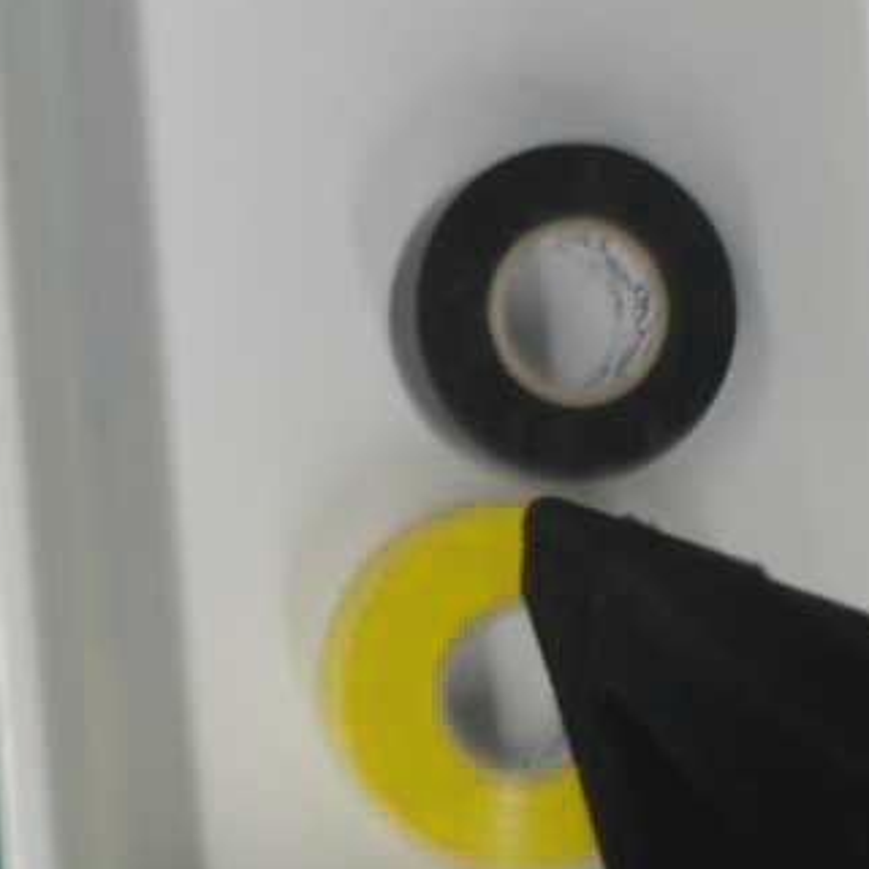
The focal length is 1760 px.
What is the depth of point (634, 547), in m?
0.133
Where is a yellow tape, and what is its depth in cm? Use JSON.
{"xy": [454, 571], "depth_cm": 34.3}
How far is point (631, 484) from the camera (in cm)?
37.1
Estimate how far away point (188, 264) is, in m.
0.353
